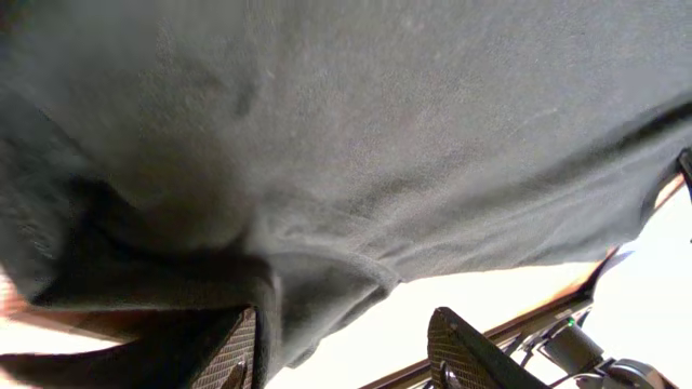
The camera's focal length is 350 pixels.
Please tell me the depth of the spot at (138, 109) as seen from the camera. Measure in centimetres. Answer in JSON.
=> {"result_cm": 10.0}
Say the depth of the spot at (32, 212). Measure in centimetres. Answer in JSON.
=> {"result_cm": 10.4}
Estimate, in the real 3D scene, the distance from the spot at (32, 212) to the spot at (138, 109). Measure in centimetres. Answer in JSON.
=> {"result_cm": 4.5}
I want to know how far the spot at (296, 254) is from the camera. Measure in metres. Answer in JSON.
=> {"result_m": 0.180}
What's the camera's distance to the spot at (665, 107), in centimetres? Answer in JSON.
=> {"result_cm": 28.6}
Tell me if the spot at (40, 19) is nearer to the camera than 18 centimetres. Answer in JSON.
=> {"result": true}
